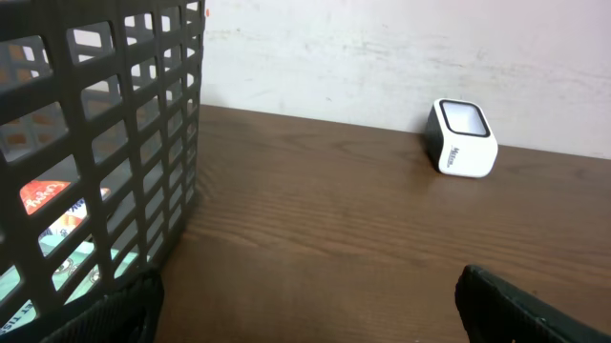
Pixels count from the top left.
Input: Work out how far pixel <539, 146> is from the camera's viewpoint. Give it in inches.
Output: 24.4
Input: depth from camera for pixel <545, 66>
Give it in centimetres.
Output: 54.0
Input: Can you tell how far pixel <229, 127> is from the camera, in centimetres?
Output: 54.2
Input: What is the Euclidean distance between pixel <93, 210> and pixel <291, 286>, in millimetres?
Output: 187
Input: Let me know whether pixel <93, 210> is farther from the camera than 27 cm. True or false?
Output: false
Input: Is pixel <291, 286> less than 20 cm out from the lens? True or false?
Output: false
